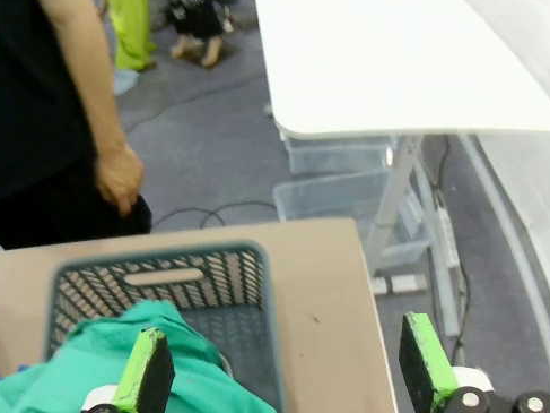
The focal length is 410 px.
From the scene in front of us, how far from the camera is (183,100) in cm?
212.0

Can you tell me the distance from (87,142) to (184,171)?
117.0cm

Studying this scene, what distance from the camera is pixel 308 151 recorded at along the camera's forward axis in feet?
5.805

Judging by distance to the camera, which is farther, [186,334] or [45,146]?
[45,146]

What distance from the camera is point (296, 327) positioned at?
462mm

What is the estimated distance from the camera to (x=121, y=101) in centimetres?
214.2

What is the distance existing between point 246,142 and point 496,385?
58.66 inches

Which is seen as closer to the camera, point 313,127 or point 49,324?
point 49,324

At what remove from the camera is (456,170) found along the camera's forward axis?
5.936 ft

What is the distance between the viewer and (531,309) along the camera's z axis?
138.0cm

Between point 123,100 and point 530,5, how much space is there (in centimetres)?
204.5

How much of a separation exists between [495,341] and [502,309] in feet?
0.461

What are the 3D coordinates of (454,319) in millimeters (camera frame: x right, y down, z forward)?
(663, 410, 1379)

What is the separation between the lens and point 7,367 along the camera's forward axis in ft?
1.403

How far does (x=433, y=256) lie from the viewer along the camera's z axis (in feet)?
5.057

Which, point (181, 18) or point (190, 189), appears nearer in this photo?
point (190, 189)

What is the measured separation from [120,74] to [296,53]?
1.802 metres

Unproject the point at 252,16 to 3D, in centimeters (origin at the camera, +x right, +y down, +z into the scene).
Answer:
(-16.7, -132.4, 266.2)

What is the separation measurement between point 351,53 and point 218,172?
1.105 metres

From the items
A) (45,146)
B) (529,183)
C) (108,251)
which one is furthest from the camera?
(529,183)

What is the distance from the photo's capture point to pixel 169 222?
1.674 m

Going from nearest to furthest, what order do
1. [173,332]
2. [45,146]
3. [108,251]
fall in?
[173,332] → [108,251] → [45,146]

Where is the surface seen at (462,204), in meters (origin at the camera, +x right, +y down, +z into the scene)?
(0.825, -0.021, 1.690)
